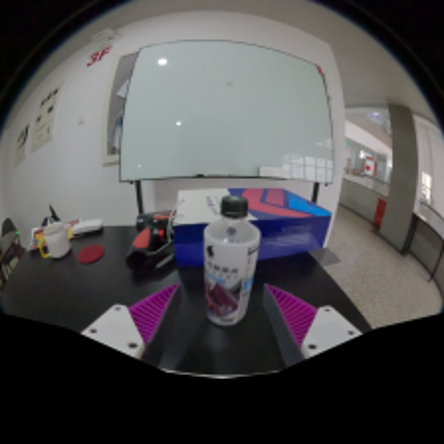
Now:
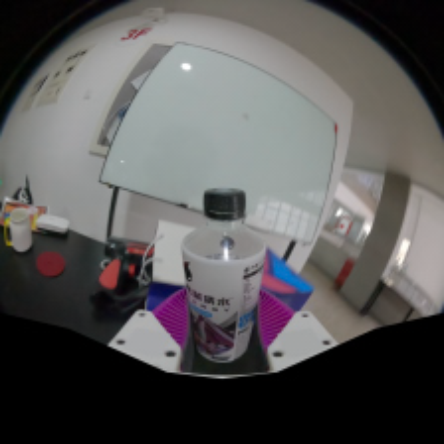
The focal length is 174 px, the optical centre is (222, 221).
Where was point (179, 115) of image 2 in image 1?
[170, 104]
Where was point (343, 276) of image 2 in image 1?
[380, 217]
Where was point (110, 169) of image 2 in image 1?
[126, 169]
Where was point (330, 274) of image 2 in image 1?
[367, 217]
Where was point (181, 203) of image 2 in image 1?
[197, 174]
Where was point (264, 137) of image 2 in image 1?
[253, 96]
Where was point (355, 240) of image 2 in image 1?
[384, 180]
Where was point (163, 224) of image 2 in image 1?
[183, 193]
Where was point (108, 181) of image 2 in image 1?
[127, 178]
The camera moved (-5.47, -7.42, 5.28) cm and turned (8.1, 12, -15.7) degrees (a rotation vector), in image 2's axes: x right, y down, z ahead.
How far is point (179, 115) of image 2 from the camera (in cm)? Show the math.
Match in image 1: (170, 104)
Lens distortion: too large to triangulate
Depth ~ 64.6 cm
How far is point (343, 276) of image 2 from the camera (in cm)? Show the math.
Match in image 1: (380, 217)
Lens distortion: too large to triangulate
Depth ~ 306.3 cm
